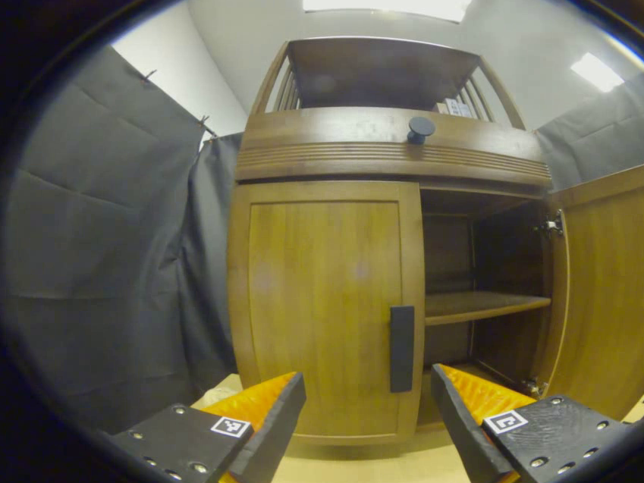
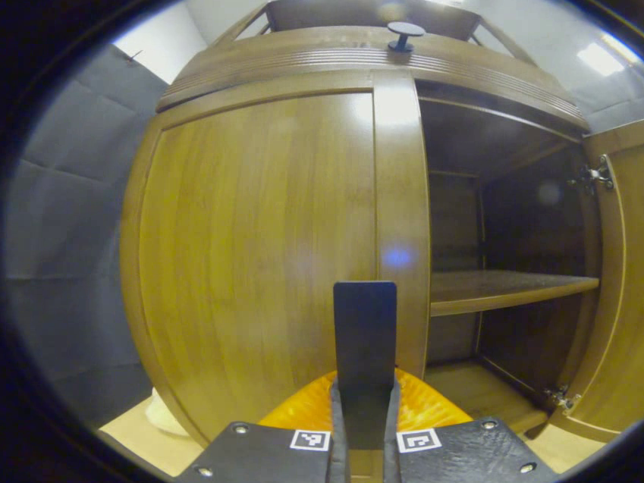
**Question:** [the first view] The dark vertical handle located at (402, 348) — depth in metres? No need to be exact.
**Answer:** 0.29 m.

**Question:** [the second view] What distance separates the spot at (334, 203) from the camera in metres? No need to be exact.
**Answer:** 0.15 m.

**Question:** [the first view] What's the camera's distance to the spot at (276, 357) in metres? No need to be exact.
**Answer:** 0.32 m.

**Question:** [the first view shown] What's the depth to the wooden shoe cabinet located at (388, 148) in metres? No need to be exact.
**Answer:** 0.35 m.

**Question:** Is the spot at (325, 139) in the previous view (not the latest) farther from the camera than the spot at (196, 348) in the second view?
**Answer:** Yes.

